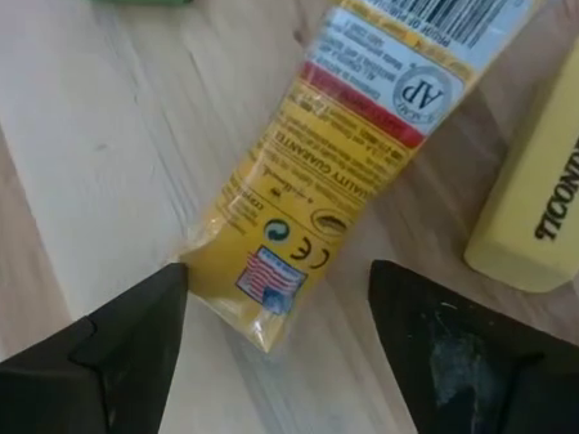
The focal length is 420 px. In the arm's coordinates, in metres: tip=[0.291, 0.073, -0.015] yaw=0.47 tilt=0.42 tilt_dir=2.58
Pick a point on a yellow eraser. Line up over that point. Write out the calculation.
Yellow eraser: pixel (564, 164)
Going straight down, the gripper lands at: (283, 279)
Gap right in the picture ~ 0.061 m
Gap up in the picture ~ 0.027 m
Picture right, in the arm's axes = (cos(yaw), sin(yaw)) = (cos(0.47), sin(0.47)) = (0.892, 0.453)
Picture up, in the arm's axes = (-sin(yaw), cos(yaw)) = (-0.453, 0.892)
Move = gap right * picture right + gap up * picture up = 0.061 * (0.892, 0.453) + 0.027 * (-0.453, 0.892) = (0.042, 0.052) m
New position = tip + move = (0.291, 0.073) + (0.042, 0.052) = (0.333, 0.125) m
Distance to move = sqrt(0.042**2 + 0.052**2) = 0.067 m
Lined up before the move (within 0.02 m)? 0.067 >= 0.02, so no
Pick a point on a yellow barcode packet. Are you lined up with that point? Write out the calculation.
Yellow barcode packet: pixel (346, 164)
Going straight down, the gripper lands at: (283, 279)
Gap right in the picture ~ 0.016 m
Gap up in the picture ~ 0.028 m
Picture right, in the arm's axes = (cos(yaw), sin(yaw)) = (cos(0.47), sin(0.47)) = (0.892, 0.453)
Picture up, in the arm's axes = (-sin(yaw), cos(yaw)) = (-0.453, 0.892)
Move = gap right * picture right + gap up * picture up = 0.016 * (0.892, 0.453) + 0.028 * (-0.453, 0.892) = (0.002, 0.032) m
New position = tip + move = (0.291, 0.073) + (0.002, 0.032) = (0.293, 0.105) m
Distance to move = sqrt(0.002**2 + 0.032**2) = 0.032 m
Lined up (within 0.02 m)? 0.032 >= 0.02, so no
